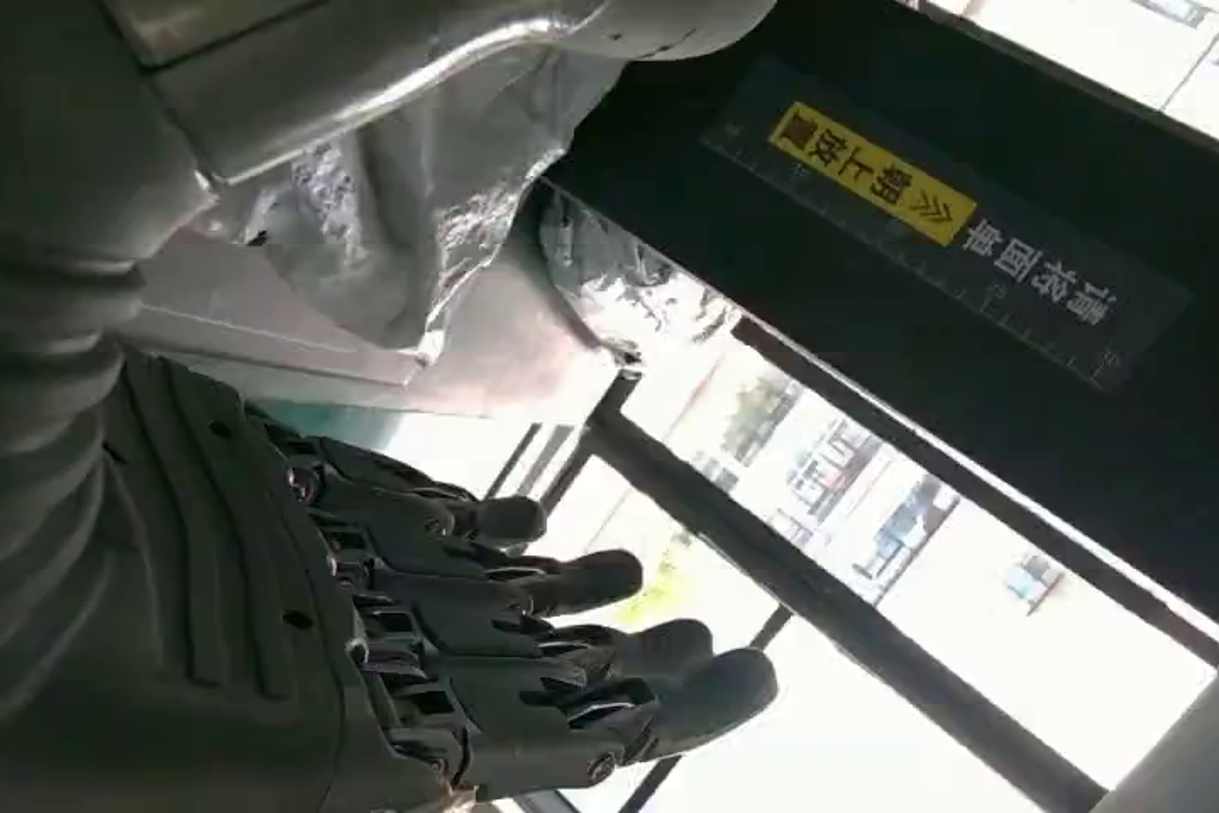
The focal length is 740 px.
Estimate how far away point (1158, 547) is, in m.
0.27
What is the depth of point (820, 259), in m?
0.32
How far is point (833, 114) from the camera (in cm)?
32.4
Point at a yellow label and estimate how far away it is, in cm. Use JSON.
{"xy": [811, 136], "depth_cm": 32.7}
